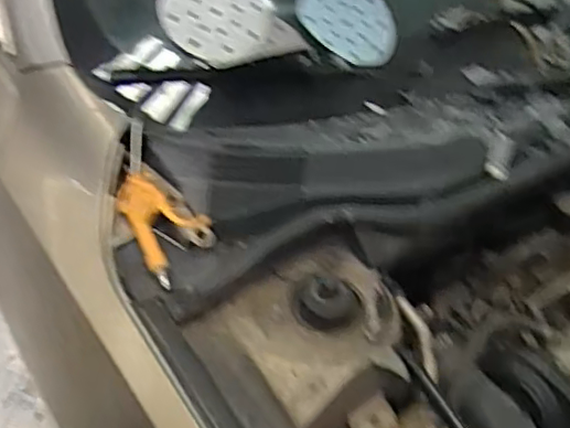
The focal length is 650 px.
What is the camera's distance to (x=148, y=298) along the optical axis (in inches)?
29.13

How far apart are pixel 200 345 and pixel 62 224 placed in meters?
0.25

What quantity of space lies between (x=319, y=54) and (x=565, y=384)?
554 mm

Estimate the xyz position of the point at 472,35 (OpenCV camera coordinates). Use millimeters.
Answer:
(316, -301, 1076)

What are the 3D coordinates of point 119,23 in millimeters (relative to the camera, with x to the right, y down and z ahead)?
(-234, -270, 935)

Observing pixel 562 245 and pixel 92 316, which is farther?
pixel 562 245

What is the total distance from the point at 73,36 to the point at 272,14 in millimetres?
300

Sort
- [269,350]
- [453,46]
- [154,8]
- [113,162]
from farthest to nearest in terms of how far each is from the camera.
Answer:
1. [453,46]
2. [154,8]
3. [113,162]
4. [269,350]

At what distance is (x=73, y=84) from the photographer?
850mm

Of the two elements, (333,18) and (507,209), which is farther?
(507,209)

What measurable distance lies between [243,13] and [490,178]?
421 mm

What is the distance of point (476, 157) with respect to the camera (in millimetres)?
911

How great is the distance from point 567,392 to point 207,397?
1.516ft

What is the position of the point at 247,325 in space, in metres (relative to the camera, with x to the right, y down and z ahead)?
(-0.043, 0.128, 0.743)

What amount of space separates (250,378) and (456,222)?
14.06 inches

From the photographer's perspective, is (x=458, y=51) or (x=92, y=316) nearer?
(x=92, y=316)

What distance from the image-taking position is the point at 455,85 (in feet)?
3.25

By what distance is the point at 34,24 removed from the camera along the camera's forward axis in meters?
0.89

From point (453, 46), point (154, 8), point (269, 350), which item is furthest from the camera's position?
point (453, 46)

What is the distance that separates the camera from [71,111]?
85.1 cm

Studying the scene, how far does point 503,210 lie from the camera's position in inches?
43.12

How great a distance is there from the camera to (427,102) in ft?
3.21

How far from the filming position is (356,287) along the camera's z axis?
0.82 metres
